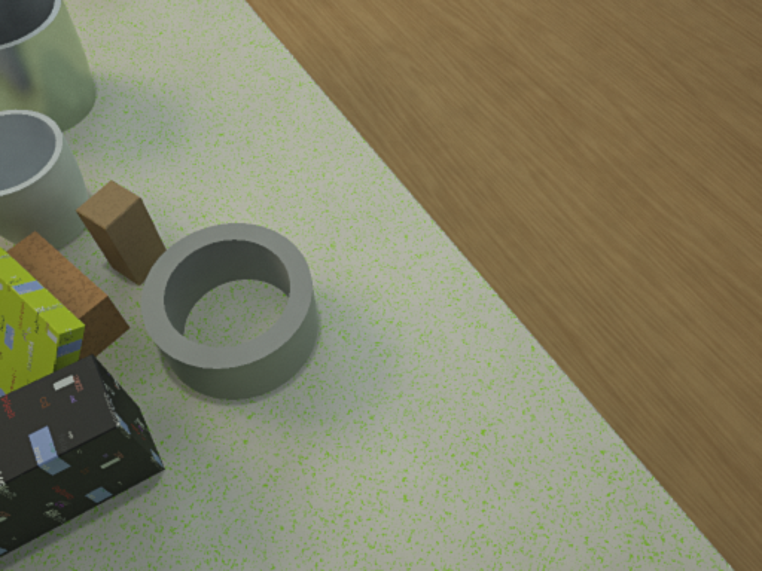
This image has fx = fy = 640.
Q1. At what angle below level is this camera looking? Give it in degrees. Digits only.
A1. 59

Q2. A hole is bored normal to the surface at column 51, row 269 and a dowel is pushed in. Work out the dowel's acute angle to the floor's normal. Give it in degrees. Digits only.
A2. 0

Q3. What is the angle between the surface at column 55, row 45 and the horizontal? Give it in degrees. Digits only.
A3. 89

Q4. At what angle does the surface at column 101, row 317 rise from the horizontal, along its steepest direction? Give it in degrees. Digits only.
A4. 90

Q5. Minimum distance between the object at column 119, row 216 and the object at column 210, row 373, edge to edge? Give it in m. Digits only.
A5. 0.03

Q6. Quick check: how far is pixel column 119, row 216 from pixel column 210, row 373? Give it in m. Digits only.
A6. 0.12

